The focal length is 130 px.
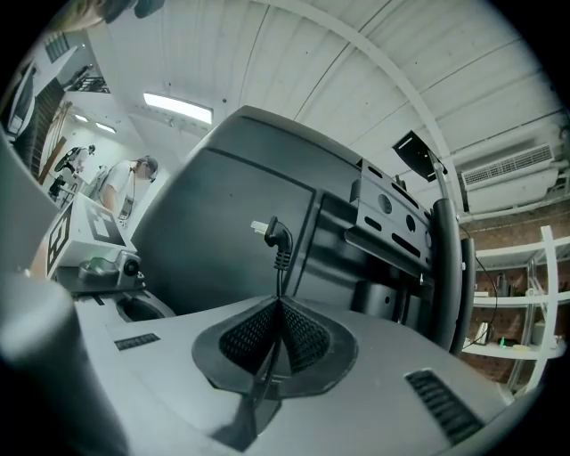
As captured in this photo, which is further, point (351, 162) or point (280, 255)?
point (351, 162)

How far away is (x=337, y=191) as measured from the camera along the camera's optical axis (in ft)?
0.865

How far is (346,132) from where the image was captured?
127.1cm

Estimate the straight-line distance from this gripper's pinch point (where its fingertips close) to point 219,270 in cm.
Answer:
11.2

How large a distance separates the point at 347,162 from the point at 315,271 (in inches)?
11.27

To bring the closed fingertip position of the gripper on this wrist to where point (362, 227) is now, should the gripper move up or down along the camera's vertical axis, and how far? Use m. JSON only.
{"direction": "up", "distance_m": 0.055}

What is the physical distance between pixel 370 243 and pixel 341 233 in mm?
83

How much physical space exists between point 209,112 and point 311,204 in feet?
5.731

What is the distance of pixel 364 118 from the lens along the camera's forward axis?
1.041m

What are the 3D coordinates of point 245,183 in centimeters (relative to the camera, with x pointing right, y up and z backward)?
(-6.4, 8.1, -22.8)

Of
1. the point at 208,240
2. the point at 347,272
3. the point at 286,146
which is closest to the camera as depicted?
the point at 208,240

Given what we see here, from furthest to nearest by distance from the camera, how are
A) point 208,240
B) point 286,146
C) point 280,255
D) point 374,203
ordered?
point 286,146 → point 208,240 → point 374,203 → point 280,255

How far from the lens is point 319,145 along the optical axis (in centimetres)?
30.1

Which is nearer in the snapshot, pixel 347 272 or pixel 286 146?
pixel 347 272

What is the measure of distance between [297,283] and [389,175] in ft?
7.095

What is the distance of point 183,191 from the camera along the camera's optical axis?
0.668 feet

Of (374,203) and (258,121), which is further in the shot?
(258,121)

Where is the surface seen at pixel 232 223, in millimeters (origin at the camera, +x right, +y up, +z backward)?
(-78, 8, -205)

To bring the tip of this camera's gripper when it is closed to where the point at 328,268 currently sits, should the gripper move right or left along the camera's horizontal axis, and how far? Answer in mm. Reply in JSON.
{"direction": "right", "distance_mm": 85}

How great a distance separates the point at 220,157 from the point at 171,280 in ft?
0.773

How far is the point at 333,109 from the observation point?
109.0cm

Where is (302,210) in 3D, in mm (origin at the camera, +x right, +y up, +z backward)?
(37, 33, -235)

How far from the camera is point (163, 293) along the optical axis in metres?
0.151

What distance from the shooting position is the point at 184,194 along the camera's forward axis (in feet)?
0.665

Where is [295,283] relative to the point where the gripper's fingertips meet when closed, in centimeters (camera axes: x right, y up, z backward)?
(2.8, -3.0, -8.9)

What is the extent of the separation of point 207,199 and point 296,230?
6.23 inches

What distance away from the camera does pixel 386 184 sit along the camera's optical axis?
176mm
